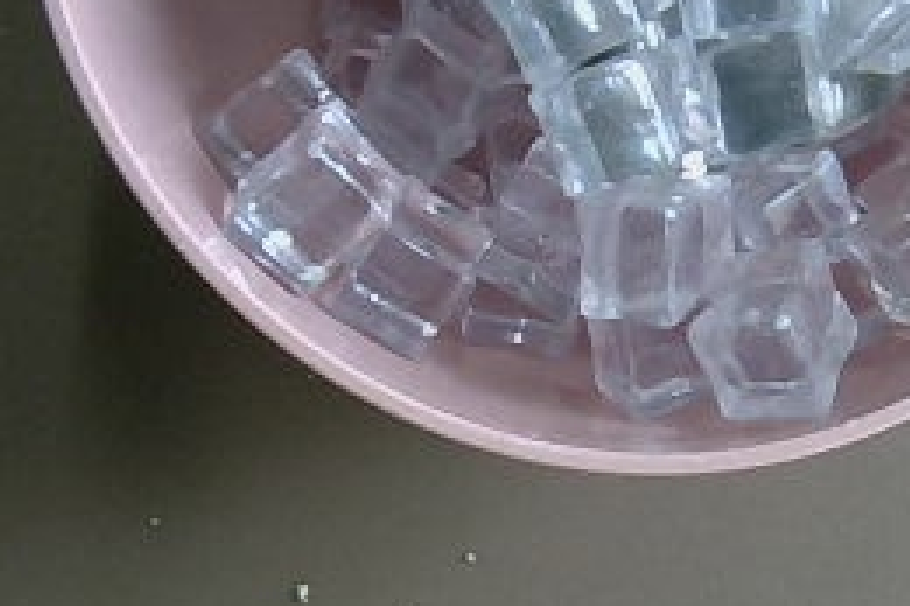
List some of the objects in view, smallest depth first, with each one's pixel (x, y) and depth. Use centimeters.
1. clear plastic ice cube: [775, 341], 27.4 cm
2. clear plastic ice cube: [642, 110], 27.6 cm
3. clear plastic ice cube: [652, 250], 28.4 cm
4. clear plastic ice cube: [323, 194], 28.4 cm
5. clear plastic ice cube: [792, 194], 28.7 cm
6. clear plastic ice cube: [649, 369], 29.5 cm
7. clear plastic ice cube: [414, 274], 29.6 cm
8. clear plastic ice cube: [260, 113], 29.8 cm

